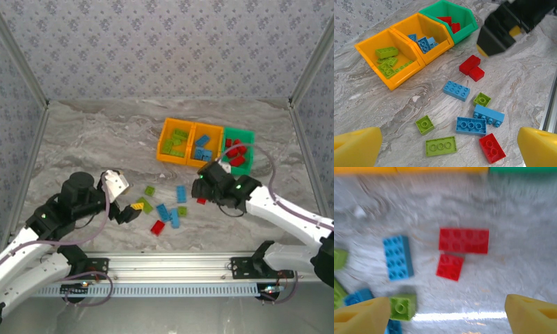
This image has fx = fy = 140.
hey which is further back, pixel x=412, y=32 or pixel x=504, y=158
pixel x=412, y=32
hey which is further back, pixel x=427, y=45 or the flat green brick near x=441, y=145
pixel x=427, y=45
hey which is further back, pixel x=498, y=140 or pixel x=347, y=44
pixel x=347, y=44
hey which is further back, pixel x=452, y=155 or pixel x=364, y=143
pixel x=452, y=155
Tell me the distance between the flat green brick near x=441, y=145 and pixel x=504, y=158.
about 13.0 centimeters
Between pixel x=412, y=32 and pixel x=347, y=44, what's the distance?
about 27.0 centimeters
